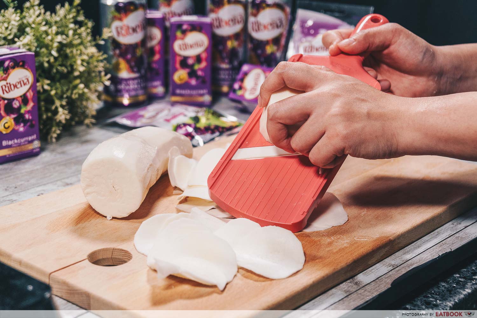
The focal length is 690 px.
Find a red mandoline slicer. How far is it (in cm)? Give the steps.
Pixel: (280, 174)
Endpoints: (244, 216), (381, 16)
Size in pixels = sqrt((381 - 244)^2 + (216 - 16)^2) = 242 px
Real size: about 23.6 cm
Distance from the camera = focal length * real size / size in pixels = 690 * 23.6 / 242 = 67.3 cm
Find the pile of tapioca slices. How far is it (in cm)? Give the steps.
Pixel: (217, 233)
Endpoints: (148, 218), (303, 253)
Size in pixels = sqrt((303 - 148)^2 + (253 - 218)^2) = 159 px
Real size: about 13.8 cm
Distance from the camera = focal length * real size / size in pixels = 690 * 13.8 / 159 = 59.9 cm
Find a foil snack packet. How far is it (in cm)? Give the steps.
Pixel: (182, 120)
Endpoints: (109, 120), (239, 126)
Size in pixels = sqrt((239 - 109)^2 + (126 - 120)^2) = 130 px
Real size: about 17.6 cm
Distance from the camera = focal length * real size / size in pixels = 690 * 17.6 / 130 = 93.4 cm
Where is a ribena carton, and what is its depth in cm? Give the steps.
Pixel: (191, 59)
Endpoints: (190, 16), (191, 103)
Size in pixels = sqrt((191 - 190)^2 + (103 - 16)^2) = 87 px
Real size: about 12.7 cm
Distance from the camera = focal length * real size / size in pixels = 690 * 12.7 / 87 = 100.7 cm
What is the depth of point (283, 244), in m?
0.60
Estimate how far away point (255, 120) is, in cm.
70.2
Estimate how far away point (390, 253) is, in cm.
64.4
